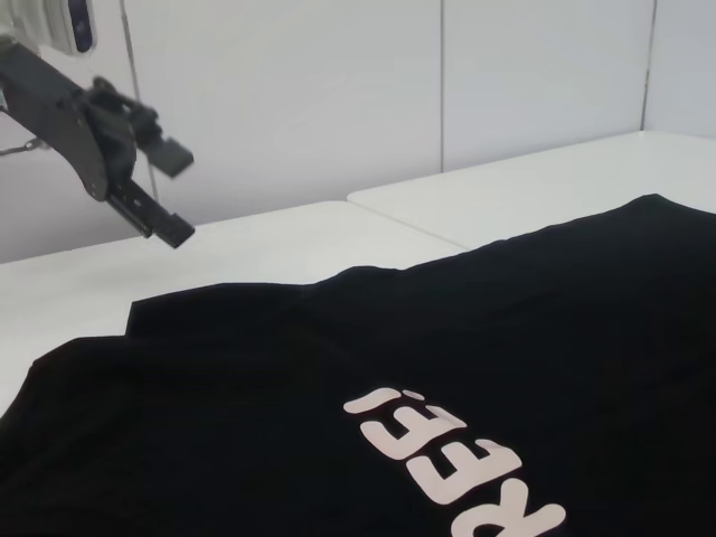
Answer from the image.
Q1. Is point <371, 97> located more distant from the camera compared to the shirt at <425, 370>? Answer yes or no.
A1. yes

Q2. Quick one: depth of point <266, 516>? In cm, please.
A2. 31.9 centimeters

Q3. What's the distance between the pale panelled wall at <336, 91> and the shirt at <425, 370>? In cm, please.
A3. 53.4 centimeters

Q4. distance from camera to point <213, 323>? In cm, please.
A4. 50.9 centimeters

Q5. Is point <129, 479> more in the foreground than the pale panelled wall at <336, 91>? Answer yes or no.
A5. yes

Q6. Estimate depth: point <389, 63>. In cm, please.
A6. 90.1 centimeters

